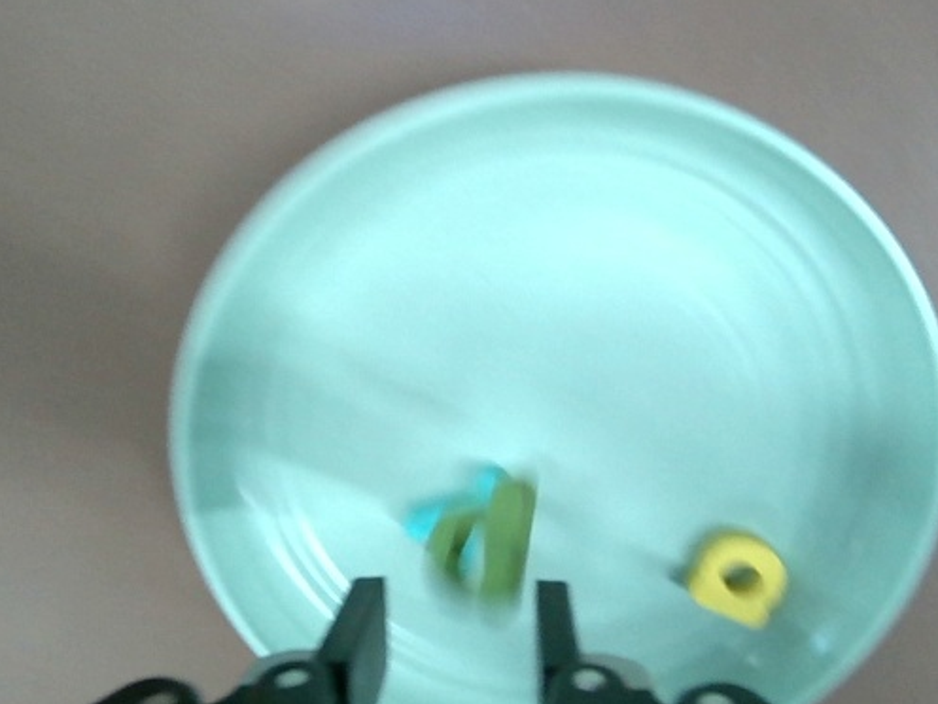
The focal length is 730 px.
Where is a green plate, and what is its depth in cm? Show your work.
Pixel: (589, 284)
Endpoints: (181, 505), (937, 326)
Size in the image = √((937 - 181)² + (505 - 326)²) = 777 px
Actual size ≈ 19.3 cm
Depth = focal length · actual size / size in the image = 730 · 19.3 / 777 = 18.1 cm
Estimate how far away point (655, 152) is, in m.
0.17
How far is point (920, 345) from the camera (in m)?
0.18
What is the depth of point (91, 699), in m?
0.24
